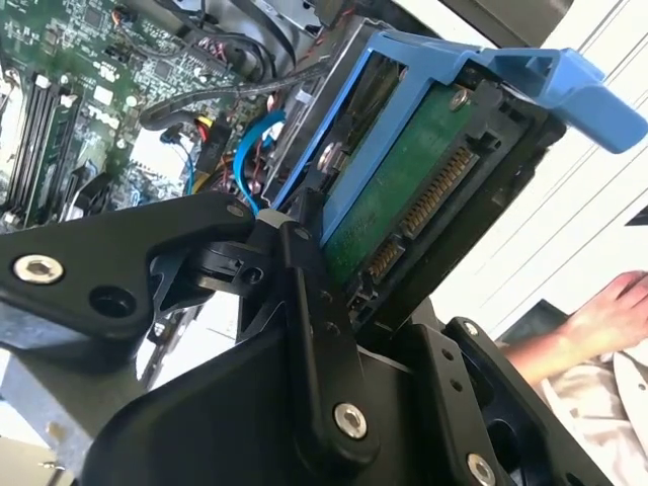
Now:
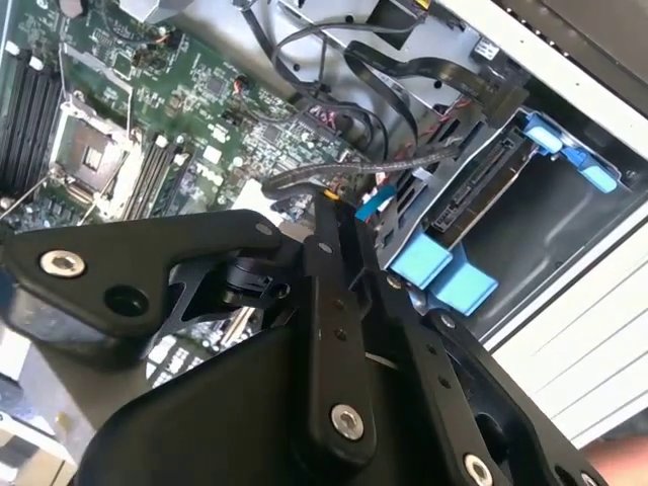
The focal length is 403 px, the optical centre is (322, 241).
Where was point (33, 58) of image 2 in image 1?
out of view
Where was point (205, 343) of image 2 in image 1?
hidden
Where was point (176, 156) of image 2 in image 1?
[62, 97]
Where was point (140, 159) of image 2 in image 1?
[23, 103]
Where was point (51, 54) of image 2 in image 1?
out of view
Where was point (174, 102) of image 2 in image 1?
[51, 38]
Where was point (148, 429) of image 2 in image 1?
on the gripper
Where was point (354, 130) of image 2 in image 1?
[247, 63]
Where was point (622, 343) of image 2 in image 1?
[508, 253]
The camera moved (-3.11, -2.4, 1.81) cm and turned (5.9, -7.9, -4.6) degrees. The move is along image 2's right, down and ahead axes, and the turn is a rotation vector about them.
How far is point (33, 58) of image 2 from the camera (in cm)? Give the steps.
Same point in image 1: out of view, so can't triangulate
Depth ≈ 33.3 cm
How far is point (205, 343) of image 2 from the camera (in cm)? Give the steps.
Same point in image 1: hidden, so can't triangulate
Depth ≈ 44.4 cm
